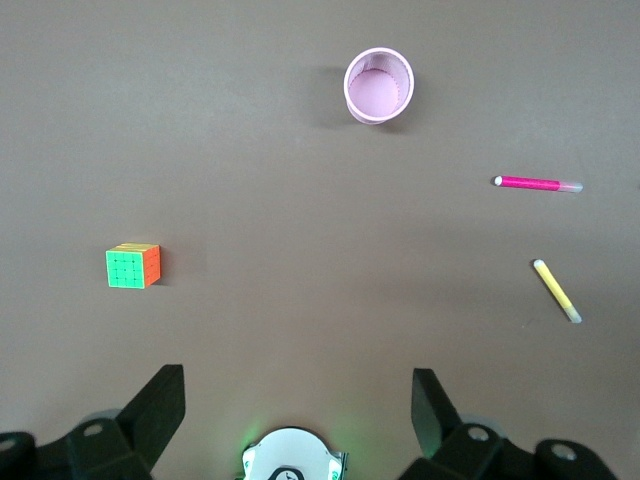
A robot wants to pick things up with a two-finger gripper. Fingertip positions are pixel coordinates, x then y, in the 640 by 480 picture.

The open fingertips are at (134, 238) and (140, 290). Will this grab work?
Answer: Yes

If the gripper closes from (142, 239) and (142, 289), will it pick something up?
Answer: Yes

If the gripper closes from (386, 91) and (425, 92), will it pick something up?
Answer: Yes

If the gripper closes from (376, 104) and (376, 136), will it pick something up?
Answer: Yes

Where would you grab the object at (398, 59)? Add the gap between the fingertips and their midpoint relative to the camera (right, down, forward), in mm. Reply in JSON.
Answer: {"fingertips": [[386, 95], [425, 91]], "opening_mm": 52, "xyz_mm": [111, -202, 518]}

